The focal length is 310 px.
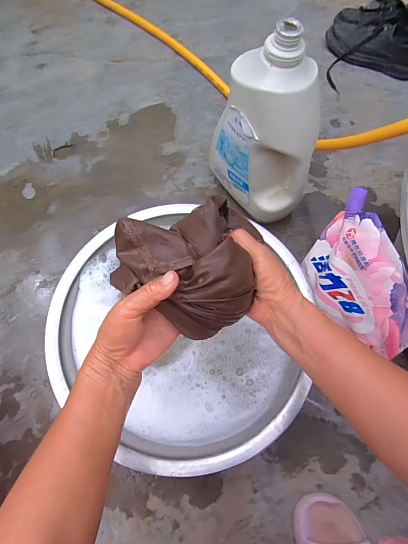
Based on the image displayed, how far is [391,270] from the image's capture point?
0.354 meters

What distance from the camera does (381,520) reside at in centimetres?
45.8

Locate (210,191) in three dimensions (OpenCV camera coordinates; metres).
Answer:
(0.015, -0.183, 0.699)

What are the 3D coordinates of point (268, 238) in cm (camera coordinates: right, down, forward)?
(10.5, -5.4, 50.2)

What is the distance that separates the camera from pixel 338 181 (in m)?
0.711

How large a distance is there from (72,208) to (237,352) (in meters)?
0.468

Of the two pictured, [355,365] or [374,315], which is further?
[374,315]

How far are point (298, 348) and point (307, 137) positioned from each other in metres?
0.360

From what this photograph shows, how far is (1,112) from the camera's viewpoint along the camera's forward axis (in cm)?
78.7

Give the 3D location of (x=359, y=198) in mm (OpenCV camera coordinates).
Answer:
(201, -94, 396)

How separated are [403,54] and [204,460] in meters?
1.033

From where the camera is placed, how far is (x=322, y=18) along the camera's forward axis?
0.935m

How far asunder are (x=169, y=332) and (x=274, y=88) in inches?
14.53

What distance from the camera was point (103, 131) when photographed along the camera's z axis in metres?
0.764

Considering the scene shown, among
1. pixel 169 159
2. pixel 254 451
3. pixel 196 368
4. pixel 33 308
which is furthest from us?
pixel 169 159

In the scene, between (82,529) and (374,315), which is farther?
(374,315)

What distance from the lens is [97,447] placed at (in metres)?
0.250

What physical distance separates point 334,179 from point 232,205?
0.810ft

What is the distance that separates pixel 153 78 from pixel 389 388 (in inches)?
35.25

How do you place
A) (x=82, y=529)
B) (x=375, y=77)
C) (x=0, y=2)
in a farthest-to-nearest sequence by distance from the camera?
(x=0, y=2) > (x=375, y=77) > (x=82, y=529)

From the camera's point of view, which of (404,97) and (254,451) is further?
(404,97)

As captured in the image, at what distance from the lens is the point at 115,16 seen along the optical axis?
0.925 meters

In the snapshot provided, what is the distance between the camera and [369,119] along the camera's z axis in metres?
0.751
